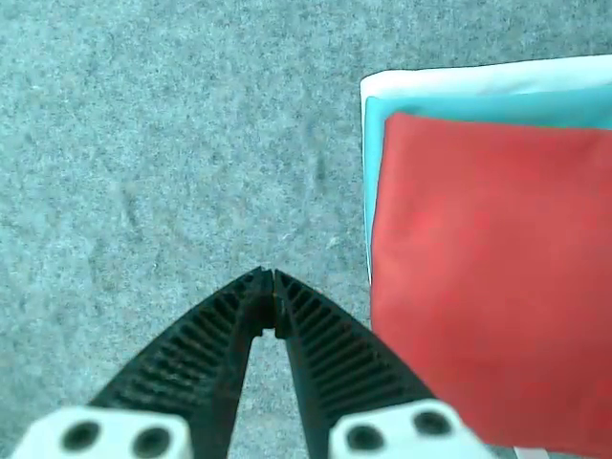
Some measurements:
Prompt: which one closer to camera, the spot at (149,131) or the teal shirt at (479,103)?
Response: teal shirt at (479,103)

Prompt: which one closer to camera, the red shirt at (479,288) or the spot at (111,360)?
Response: red shirt at (479,288)

Prompt: which one closer to camera, the spot at (585,106) or the spot at (199,288)?
Response: spot at (585,106)

Prompt: which one closer to camera, the spot at (60,283) or the spot at (579,26)?
Response: spot at (579,26)

